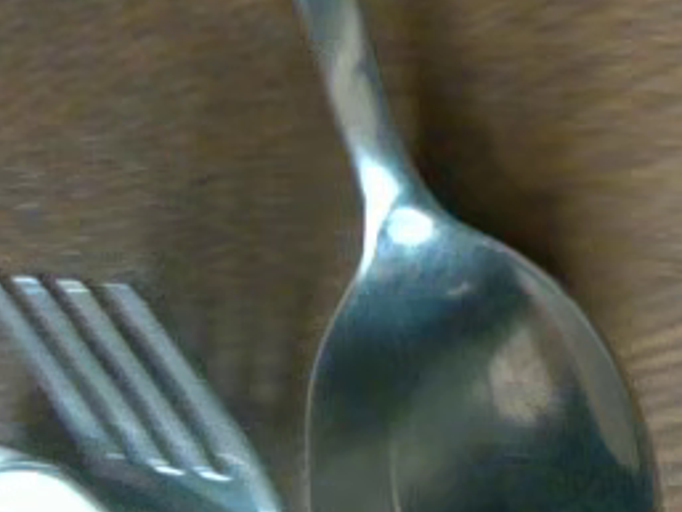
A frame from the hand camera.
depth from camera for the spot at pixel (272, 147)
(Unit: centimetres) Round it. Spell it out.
ten centimetres
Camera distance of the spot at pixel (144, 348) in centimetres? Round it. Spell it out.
twelve centimetres
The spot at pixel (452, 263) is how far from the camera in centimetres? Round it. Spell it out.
nine centimetres
